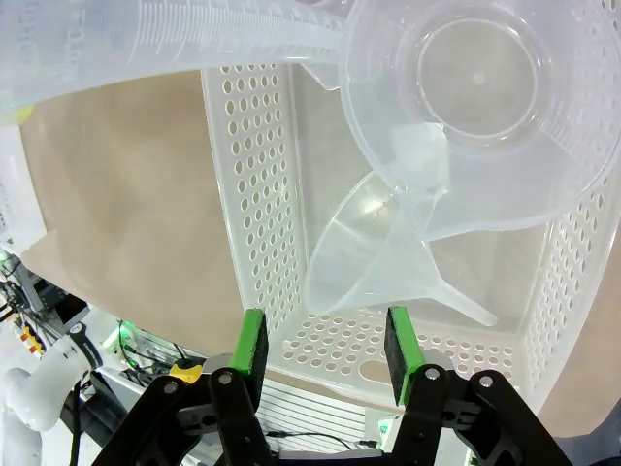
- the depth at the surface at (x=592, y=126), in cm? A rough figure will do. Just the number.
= 15
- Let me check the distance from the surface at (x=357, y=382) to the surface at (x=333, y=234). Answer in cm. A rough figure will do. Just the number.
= 11
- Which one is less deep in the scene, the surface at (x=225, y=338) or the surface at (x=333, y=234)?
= surface at (x=333, y=234)
